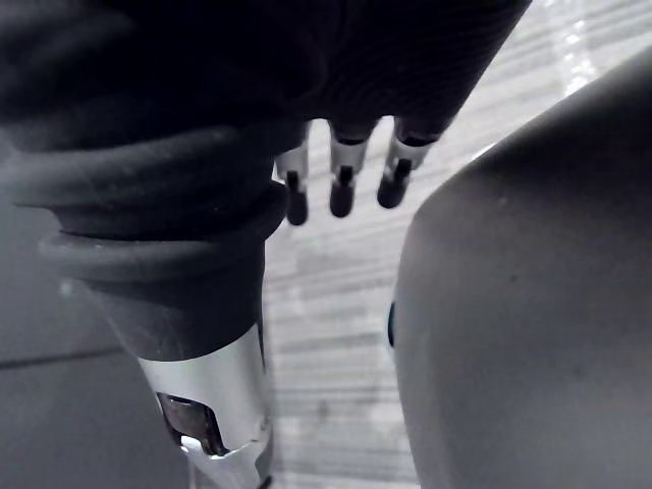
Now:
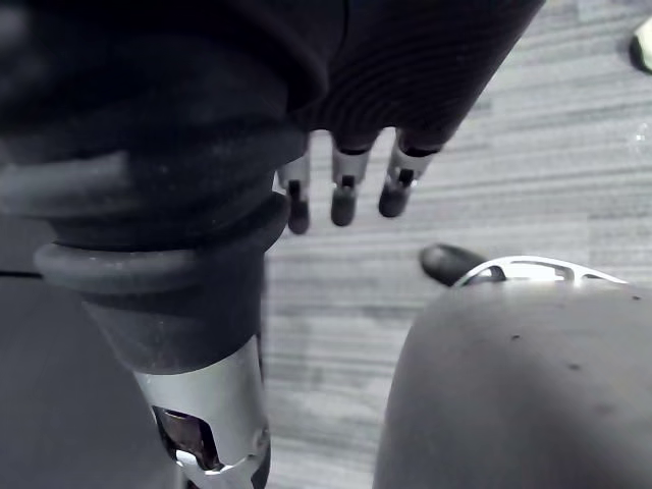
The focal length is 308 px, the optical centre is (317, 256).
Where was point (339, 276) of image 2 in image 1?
[334, 309]
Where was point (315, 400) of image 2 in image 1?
[325, 432]
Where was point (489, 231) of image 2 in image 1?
hidden
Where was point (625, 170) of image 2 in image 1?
hidden
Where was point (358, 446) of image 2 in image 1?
[370, 475]
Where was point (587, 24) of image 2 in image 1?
[526, 51]
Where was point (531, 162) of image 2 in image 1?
hidden
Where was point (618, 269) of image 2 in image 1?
hidden
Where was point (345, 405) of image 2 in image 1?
[353, 435]
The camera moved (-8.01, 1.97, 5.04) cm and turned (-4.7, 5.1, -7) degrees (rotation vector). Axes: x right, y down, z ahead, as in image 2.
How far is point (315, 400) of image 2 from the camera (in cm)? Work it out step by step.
Same point in image 1: (325, 432)
Lens distortion: small
With the camera's turn undone = (325, 432) rotated by (4.7, -5.1, 7) degrees = (279, 399)
Parallax in x = 279 − 315 = -36 px
Pixels from centre = 279 − 317 = -38 px
Depth = (focal length × move right − pixels from centre × move ahead) / parallax = (308 × (-8.01) − (-38) × 5.04) / (-36) = (-2467.08 − (-191.52)) / (-36) = -2275.56 / (-36) = 63.2 cm
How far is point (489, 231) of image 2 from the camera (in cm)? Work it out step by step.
Same point in image 1: hidden, so can't triangulate
Estimated depth ≈ 54.0 cm
